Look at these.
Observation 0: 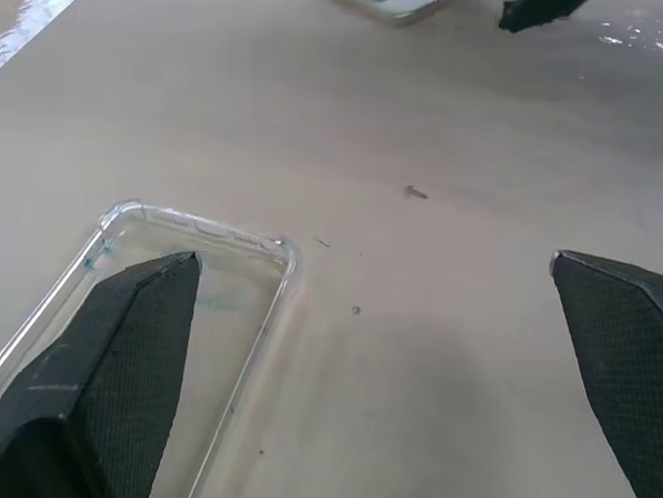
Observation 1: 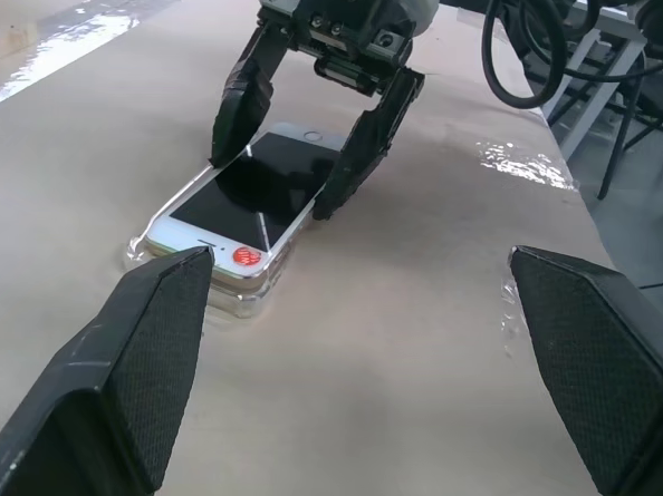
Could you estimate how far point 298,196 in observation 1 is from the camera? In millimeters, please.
The z-distance from the camera to point 298,196 in observation 1 is 208 millimetres.
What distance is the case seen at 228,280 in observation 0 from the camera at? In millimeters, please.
The case seen at 228,280 in observation 0 is at a depth of 135 millimetres.
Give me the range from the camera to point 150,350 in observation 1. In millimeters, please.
The z-distance from the camera to point 150,350 in observation 1 is 67 millimetres.
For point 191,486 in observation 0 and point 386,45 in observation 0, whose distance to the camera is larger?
Of point 191,486 in observation 0 and point 386,45 in observation 0, the one farther from the camera is point 386,45 in observation 0.
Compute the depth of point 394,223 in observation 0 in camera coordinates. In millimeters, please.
Along the camera's viewing axis, point 394,223 in observation 0 is 151 millimetres out.
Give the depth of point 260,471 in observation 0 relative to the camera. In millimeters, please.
The image puts point 260,471 in observation 0 at a depth of 106 millimetres.
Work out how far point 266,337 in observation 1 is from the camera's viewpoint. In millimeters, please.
Point 266,337 in observation 1 is at a depth of 150 millimetres.
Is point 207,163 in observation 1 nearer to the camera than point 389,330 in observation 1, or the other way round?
For point 389,330 in observation 1 versus point 207,163 in observation 1, closer to the camera is point 389,330 in observation 1.
